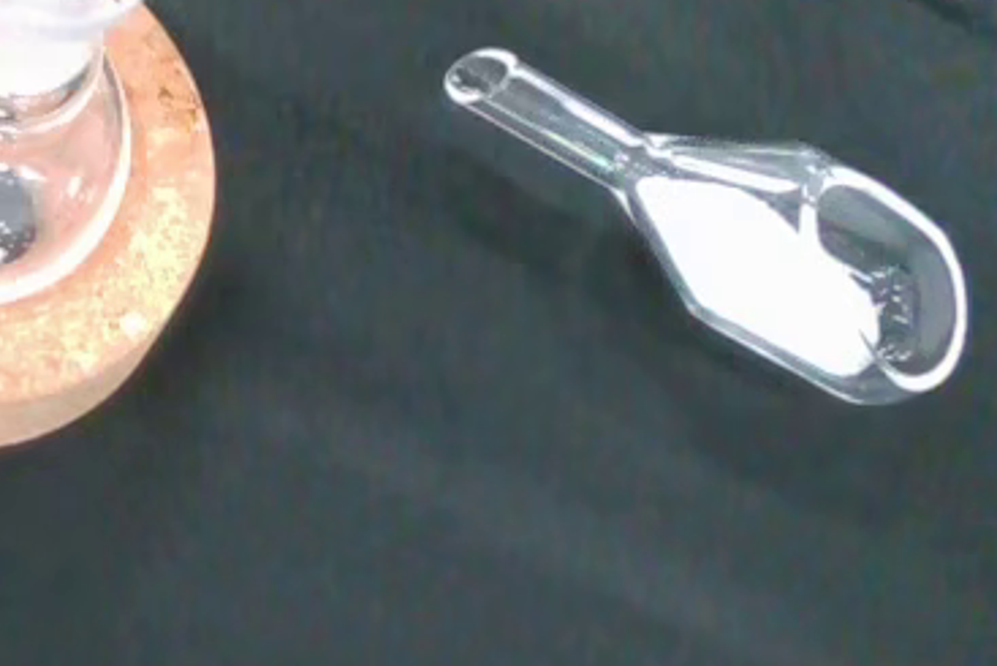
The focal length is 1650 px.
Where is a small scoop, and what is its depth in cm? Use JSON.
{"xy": [800, 256], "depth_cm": 30.9}
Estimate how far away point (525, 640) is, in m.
0.292
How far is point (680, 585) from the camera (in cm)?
30.3
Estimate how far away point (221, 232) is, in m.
0.290
